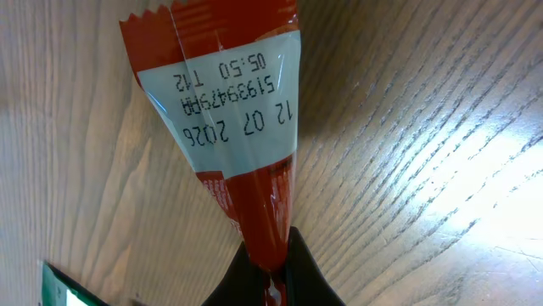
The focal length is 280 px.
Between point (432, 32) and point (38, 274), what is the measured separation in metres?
0.420

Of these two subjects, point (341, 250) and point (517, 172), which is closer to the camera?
point (517, 172)

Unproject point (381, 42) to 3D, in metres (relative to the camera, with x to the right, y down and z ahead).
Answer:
(0.044, -0.043, 0.108)

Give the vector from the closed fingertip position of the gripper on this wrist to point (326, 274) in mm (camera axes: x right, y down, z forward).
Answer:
(34, 37, 66)

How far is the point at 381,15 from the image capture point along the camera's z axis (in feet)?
0.344

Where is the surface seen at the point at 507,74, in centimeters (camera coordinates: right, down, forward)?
(8.6, -2.8, 9.8)

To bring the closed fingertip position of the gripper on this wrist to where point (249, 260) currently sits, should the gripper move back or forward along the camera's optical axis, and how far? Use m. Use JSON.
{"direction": "back", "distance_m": 0.021}

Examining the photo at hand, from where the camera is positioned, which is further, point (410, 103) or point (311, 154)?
point (311, 154)

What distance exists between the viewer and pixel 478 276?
0.129 metres

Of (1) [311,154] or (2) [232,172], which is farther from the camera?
(1) [311,154]

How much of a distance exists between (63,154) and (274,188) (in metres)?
0.208

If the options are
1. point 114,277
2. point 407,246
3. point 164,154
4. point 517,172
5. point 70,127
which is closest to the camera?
point 517,172

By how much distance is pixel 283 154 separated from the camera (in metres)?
0.072

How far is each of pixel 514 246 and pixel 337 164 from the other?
0.083 meters

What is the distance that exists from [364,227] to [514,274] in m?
0.066

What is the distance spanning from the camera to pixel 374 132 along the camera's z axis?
122 mm

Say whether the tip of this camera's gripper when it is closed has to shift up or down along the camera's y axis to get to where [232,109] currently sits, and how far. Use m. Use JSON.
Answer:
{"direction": "up", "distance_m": 0.045}

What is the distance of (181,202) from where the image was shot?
18.1 centimetres

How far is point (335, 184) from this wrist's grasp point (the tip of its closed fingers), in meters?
0.057

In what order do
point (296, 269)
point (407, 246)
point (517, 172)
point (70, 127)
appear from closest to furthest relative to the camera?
point (296, 269) < point (517, 172) < point (407, 246) < point (70, 127)

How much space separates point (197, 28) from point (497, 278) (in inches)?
6.42

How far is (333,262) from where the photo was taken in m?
0.156

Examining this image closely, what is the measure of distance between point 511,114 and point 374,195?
0.061 meters

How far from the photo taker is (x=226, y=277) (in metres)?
0.066

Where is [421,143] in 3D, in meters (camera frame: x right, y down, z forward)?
(0.065, -0.004, 0.117)

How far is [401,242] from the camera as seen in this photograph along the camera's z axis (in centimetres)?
13.7

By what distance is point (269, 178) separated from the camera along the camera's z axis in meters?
0.071
